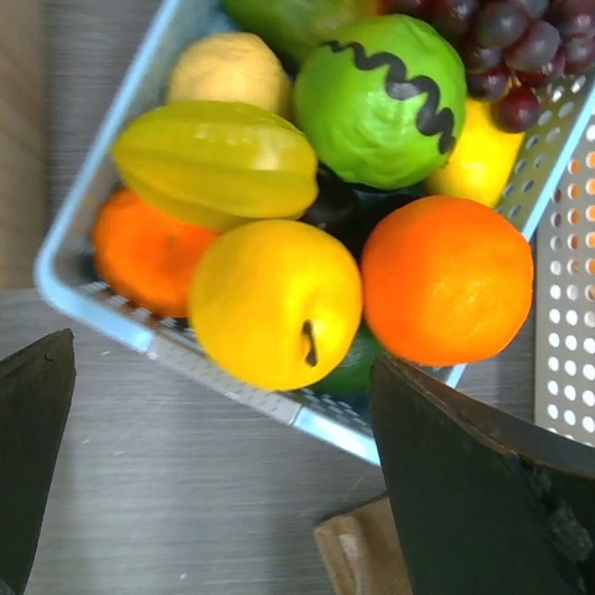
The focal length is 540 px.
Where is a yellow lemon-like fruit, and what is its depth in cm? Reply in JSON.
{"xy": [273, 299], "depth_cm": 22.2}
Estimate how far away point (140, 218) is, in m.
0.281
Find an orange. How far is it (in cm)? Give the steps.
Pixel: (446, 279)
Edges: (362, 282), (532, 282)
Apparent size = 532 - 362 = 170 px
Real size ~ 6.9 cm
Distance = focal length * real size / apparent size = 540 * 6.9 / 170 = 21.9 cm
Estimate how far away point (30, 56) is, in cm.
29.7
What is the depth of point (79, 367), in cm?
33.9
